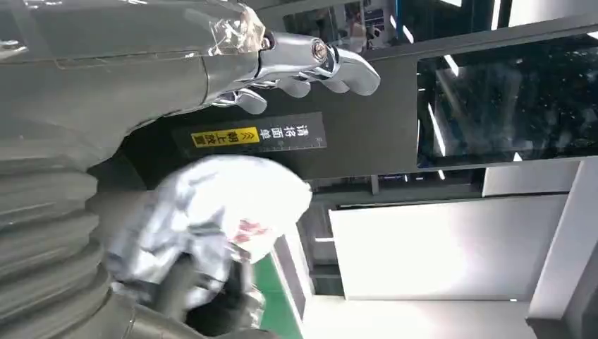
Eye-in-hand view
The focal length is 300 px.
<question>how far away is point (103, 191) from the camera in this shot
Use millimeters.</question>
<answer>393 mm</answer>
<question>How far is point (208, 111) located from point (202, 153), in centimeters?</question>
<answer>6.5 cm</answer>
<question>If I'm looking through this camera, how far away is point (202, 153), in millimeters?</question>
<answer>410 mm</answer>
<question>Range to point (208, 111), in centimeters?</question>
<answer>37.2 cm</answer>
